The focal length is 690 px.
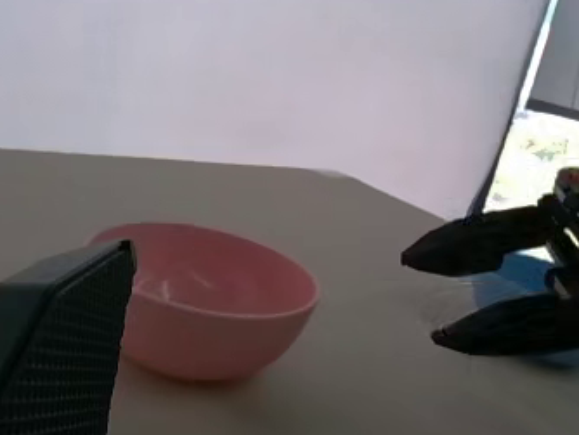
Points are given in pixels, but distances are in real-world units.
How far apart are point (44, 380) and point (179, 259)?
1.266ft

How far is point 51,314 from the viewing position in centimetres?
7.4

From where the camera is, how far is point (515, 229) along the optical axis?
0.36m

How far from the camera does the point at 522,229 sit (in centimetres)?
36.1

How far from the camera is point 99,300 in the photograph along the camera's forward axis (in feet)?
0.29

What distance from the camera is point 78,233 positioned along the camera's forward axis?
55.2cm

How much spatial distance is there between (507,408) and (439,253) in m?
0.12

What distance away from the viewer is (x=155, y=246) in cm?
44.6

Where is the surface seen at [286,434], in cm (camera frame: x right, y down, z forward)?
(-0.1, 11.0, 35.0)

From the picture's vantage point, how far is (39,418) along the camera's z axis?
71 mm

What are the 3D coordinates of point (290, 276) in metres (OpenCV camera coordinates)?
(0.001, 0.036, 0.422)

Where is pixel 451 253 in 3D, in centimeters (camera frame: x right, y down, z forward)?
(9.2, 2.1, 39.0)

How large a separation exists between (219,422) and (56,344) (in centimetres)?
28.6

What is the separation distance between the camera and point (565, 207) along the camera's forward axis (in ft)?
1.13

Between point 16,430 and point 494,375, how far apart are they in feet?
1.49

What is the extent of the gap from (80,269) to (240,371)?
0.963ft

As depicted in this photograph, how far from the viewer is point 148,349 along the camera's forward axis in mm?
355
